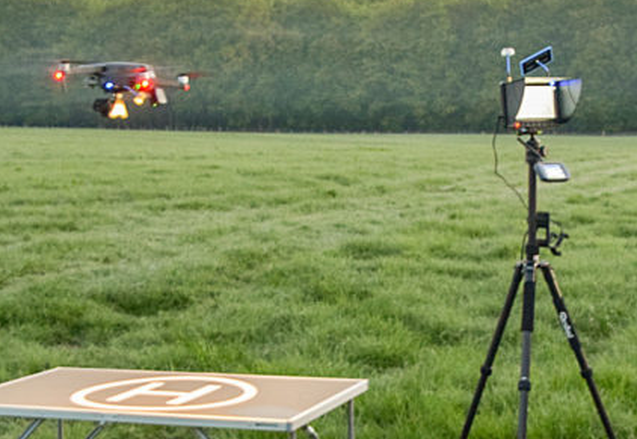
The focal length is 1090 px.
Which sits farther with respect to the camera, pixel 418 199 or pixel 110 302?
pixel 418 199

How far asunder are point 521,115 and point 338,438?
309 centimetres

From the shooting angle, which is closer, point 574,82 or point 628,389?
point 574,82

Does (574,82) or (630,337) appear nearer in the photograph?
(574,82)

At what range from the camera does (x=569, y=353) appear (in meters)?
8.55

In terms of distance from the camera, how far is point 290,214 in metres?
18.7

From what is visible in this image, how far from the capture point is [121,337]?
373 inches

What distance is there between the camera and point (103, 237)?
14947mm

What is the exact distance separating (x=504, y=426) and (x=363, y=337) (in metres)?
2.71

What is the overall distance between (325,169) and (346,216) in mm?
9874

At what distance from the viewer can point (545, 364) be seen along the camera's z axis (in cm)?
816

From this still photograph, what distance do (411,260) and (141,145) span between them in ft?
96.6

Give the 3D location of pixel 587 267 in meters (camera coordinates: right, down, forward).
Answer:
(3.27, 0.59, 13.07)

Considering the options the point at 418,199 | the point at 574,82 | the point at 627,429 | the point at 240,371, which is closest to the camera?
the point at 574,82

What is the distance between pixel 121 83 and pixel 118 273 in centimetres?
940

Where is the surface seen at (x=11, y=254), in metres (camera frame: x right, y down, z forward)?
(-3.65, 0.41, 13.15)

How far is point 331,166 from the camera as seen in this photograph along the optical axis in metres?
30.1

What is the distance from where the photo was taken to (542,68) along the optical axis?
4343 millimetres

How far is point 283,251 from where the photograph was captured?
548 inches

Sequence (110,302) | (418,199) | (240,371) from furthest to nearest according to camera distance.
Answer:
(418,199) → (110,302) → (240,371)

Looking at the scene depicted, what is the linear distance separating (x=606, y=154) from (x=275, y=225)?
30.8m

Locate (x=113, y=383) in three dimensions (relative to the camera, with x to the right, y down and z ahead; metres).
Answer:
(-0.87, 0.70, 4.69)

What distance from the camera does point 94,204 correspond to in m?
18.9
